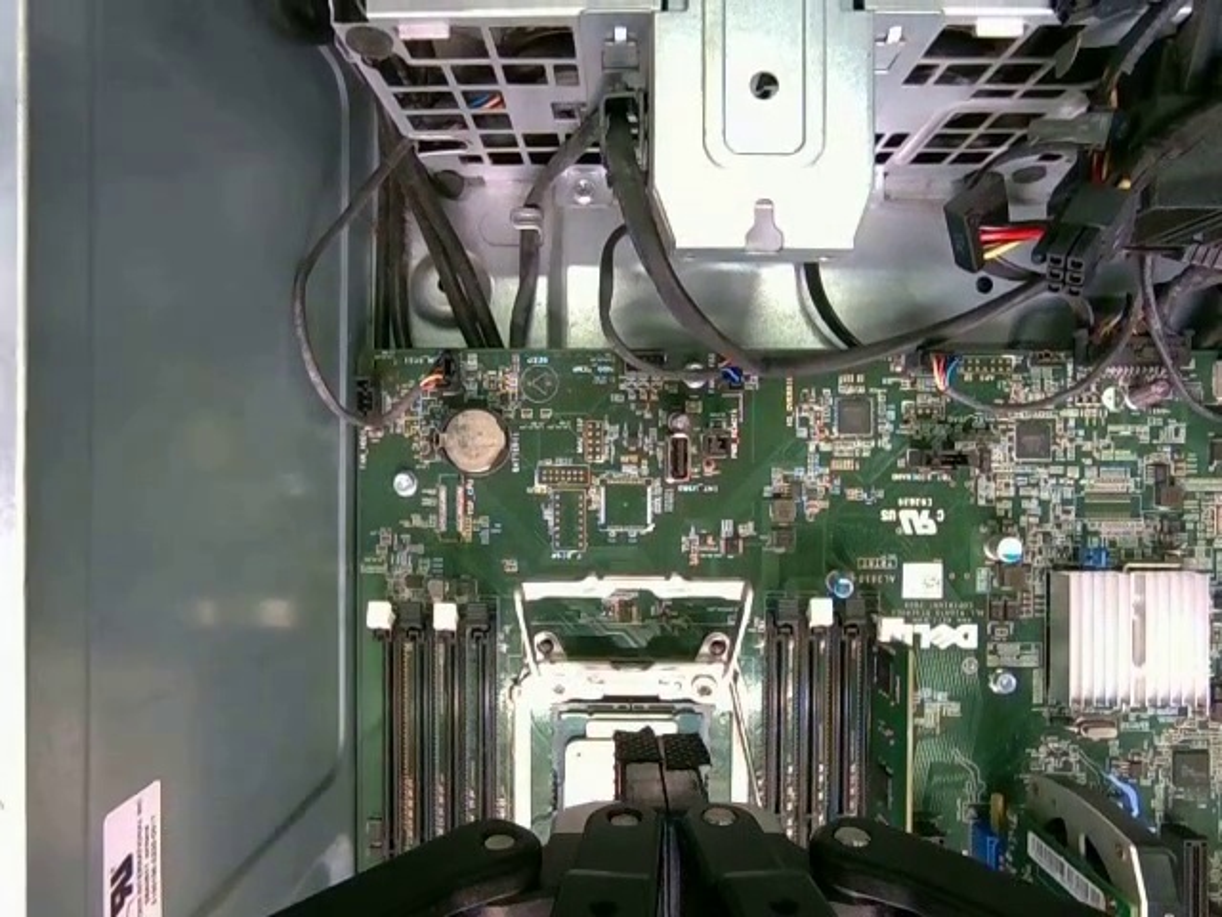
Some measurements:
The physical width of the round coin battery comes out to 23 mm.
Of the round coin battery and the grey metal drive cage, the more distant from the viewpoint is the round coin battery.
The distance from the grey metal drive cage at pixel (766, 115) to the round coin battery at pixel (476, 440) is 129 mm.
